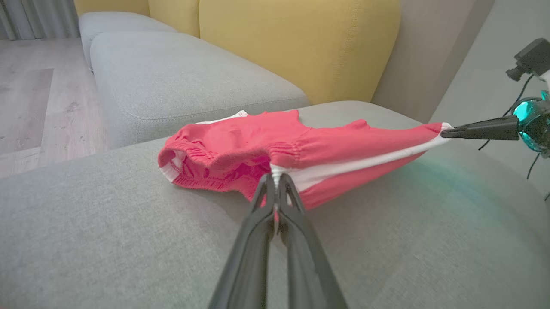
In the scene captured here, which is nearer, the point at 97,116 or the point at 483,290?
the point at 483,290

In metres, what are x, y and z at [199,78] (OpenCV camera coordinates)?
(-0.210, -0.238, 0.576)

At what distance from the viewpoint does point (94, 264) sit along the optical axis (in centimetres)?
15.1

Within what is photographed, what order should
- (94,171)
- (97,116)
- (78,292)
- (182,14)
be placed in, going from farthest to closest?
(182,14) → (97,116) → (94,171) → (78,292)

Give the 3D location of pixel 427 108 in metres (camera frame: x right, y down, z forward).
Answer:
(0.618, -0.228, 0.837)

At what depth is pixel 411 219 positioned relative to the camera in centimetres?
23.6

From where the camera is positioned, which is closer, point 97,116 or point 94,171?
point 94,171

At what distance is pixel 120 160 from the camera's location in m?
0.261

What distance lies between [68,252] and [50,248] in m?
0.017

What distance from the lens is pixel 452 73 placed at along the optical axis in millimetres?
808

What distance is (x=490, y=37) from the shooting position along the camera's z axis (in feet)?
2.395

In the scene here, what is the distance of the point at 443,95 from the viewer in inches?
34.91

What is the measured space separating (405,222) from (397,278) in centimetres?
7.3

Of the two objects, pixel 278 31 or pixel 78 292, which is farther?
pixel 278 31

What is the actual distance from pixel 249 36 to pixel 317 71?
1.410 ft

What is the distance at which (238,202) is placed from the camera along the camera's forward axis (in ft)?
0.705

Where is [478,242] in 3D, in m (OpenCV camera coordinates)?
(0.235, 0.091, 0.233)

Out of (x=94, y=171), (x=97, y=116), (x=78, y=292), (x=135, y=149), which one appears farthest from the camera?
(x=97, y=116)

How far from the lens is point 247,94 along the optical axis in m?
0.576

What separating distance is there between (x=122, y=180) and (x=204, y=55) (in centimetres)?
70.6

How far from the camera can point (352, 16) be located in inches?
23.47

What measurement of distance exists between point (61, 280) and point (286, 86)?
682 mm

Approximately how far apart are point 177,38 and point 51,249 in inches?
44.29
